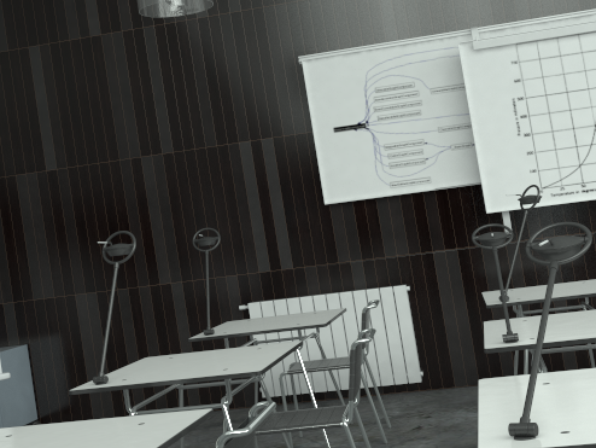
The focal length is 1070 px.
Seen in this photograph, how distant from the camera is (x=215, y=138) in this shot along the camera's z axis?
282 inches

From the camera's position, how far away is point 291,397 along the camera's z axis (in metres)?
7.11

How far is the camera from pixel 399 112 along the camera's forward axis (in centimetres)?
692

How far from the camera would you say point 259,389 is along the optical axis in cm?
708

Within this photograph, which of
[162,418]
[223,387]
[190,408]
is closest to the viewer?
[162,418]

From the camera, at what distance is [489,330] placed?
4.03m

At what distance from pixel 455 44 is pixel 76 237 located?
9.38 feet

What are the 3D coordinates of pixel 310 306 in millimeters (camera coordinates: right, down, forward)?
(81, 532, 6983)

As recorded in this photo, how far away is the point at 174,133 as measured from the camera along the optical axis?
23.6 ft

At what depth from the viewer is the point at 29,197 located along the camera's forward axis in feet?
24.2

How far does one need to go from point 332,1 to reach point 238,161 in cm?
122

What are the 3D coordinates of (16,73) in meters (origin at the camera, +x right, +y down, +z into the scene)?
(-1.97, -1.06, 7.40)

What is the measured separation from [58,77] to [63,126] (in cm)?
34

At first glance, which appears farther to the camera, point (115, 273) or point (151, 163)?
point (151, 163)

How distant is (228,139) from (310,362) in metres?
1.96

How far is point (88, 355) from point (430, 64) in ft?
9.92

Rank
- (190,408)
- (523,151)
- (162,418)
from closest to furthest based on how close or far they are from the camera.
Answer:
(162,418) < (190,408) < (523,151)

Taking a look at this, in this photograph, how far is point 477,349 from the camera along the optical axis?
22.6 ft

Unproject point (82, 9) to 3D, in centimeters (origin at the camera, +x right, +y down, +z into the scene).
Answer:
(-149, -149, 734)

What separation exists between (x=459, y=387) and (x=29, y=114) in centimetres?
345

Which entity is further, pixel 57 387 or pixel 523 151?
pixel 57 387

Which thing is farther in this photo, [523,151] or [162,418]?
[523,151]

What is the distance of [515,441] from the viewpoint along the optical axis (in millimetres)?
2062
